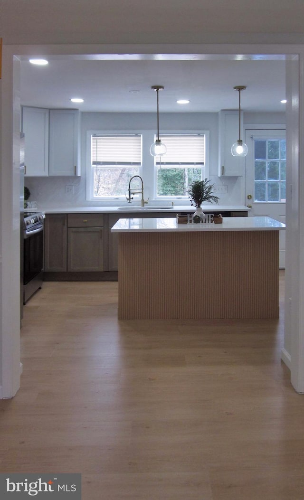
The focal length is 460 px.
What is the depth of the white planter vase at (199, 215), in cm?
457.8
